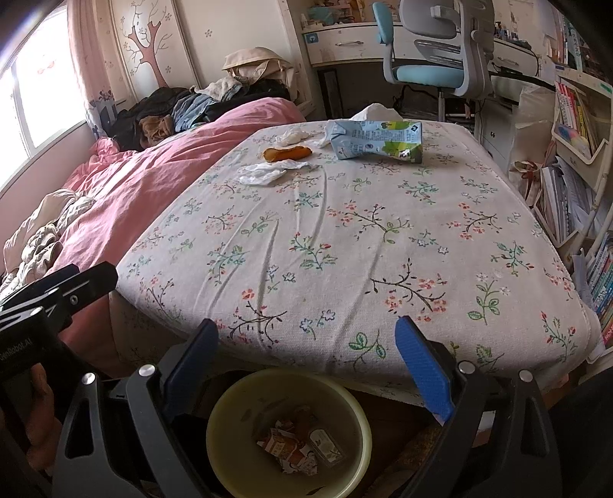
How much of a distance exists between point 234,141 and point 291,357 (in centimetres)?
50.1

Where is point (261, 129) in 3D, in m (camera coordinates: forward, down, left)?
(0.525, -0.323, 0.112)

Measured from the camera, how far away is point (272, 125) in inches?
22.46

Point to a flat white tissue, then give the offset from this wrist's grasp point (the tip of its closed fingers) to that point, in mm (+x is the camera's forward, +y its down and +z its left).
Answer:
[264, 172], offset (187, -156, 60)

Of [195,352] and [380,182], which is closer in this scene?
[195,352]

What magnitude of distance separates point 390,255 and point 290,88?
1.050 meters

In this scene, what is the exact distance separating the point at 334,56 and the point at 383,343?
1.216 metres

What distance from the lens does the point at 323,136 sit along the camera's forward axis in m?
0.401

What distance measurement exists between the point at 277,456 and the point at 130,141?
1.453m

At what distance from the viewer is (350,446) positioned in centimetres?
32.1

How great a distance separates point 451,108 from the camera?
43.23 inches

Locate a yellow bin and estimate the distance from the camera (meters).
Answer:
(289, 433), 0.364 meters

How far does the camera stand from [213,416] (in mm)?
251

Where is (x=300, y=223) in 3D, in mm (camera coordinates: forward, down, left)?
(223, -33, 6)

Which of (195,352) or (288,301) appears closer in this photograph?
(195,352)

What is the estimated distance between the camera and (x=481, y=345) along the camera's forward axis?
0.103 m

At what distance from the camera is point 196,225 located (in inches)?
10.34

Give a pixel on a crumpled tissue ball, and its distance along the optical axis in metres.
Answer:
(292, 136), 0.398 metres

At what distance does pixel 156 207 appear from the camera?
1.072 ft

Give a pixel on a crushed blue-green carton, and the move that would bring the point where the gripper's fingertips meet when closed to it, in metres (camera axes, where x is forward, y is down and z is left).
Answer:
(377,143), offset (0.140, -0.184, -0.091)

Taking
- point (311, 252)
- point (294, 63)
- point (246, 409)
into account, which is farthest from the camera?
point (294, 63)
